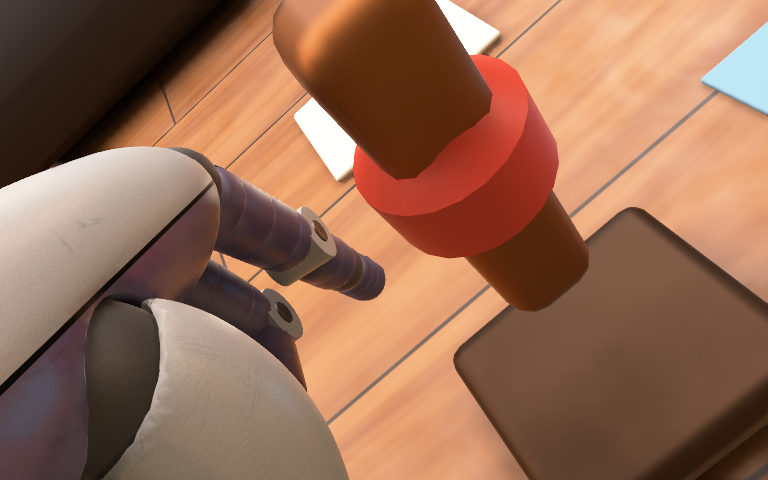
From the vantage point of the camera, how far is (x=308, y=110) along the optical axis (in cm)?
46.5

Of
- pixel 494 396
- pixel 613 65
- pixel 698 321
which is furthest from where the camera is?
pixel 613 65

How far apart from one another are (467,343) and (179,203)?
0.553 ft

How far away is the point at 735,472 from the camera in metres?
0.208

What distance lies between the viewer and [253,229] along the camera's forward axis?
150 mm

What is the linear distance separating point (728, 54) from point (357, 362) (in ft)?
0.769

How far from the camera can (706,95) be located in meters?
0.288

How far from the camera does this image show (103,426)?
0.073 metres

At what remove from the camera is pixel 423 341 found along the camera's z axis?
30.6cm

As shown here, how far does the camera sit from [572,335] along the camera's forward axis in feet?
0.751

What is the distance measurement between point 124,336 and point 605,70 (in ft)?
1.022

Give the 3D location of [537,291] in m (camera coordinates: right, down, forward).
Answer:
(0.038, 0.013, 0.155)

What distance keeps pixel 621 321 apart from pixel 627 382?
0.023m

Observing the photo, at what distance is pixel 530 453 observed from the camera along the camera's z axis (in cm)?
21.5

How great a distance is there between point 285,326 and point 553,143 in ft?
0.296

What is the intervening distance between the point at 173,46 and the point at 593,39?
47.8 cm

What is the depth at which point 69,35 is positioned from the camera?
57.3 cm

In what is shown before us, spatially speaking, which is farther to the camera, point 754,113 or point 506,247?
point 754,113

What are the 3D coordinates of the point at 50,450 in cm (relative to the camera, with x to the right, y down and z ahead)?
(-3.4, 2.1, 6.3)

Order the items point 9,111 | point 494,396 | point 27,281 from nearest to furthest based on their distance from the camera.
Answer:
1. point 27,281
2. point 494,396
3. point 9,111

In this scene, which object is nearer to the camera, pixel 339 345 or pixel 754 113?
pixel 754 113

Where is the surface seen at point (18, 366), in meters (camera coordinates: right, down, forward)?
(-0.037, 0.013, 0.063)

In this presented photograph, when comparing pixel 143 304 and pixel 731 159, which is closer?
pixel 143 304
